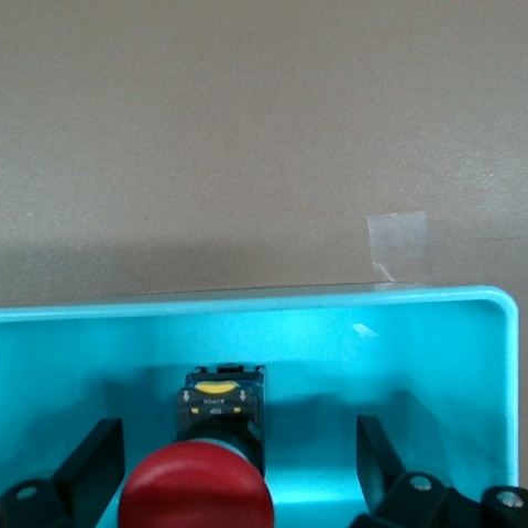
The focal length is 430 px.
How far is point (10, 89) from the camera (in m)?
0.171
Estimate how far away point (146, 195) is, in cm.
17.3
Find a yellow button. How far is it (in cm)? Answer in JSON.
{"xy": [210, 387], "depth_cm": 13.4}
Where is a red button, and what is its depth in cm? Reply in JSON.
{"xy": [190, 484], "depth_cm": 9.9}
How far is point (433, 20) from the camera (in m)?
0.165
